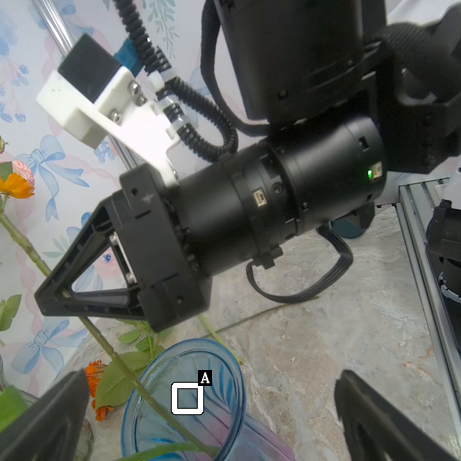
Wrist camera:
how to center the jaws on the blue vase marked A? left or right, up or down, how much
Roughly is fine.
Left 2 cm, then down 14 cm
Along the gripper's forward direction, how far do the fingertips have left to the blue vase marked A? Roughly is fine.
8 cm
